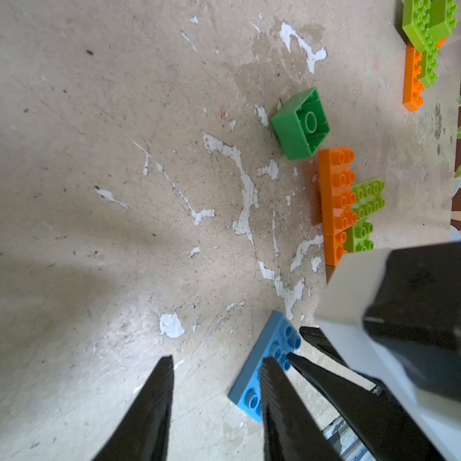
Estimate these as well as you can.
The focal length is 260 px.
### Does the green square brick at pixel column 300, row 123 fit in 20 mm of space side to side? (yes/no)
no

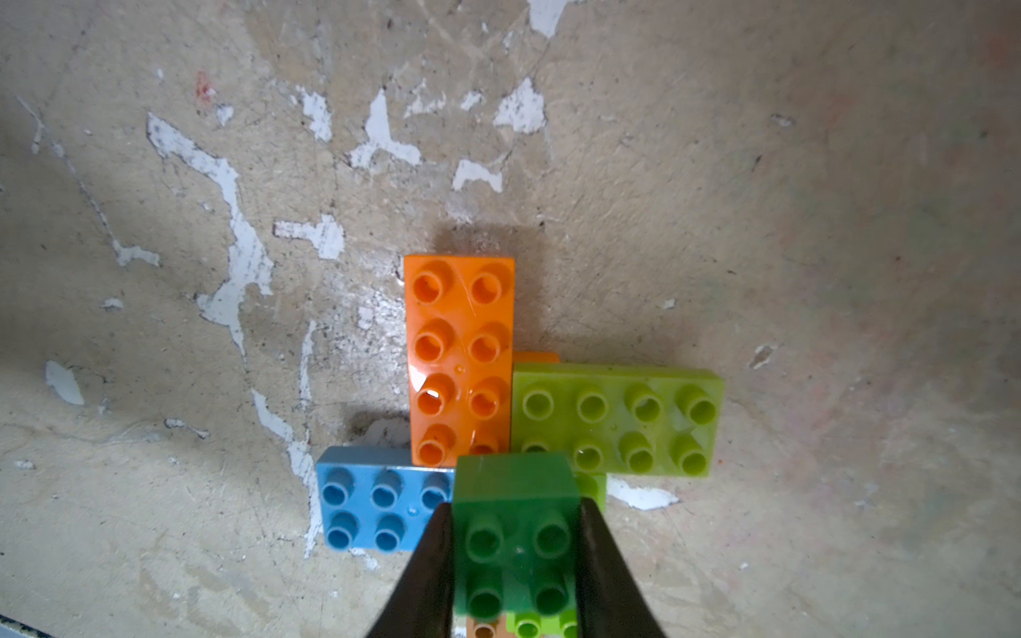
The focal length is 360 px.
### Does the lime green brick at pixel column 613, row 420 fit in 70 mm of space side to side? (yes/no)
yes

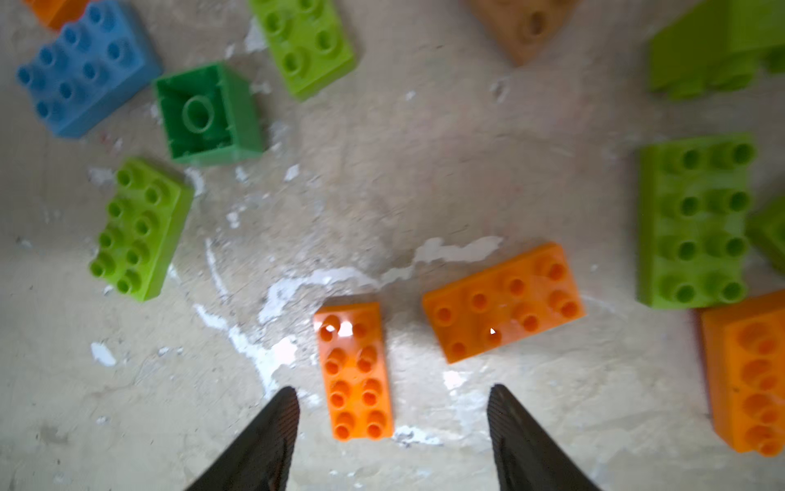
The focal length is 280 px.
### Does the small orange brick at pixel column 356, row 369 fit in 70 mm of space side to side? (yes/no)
yes

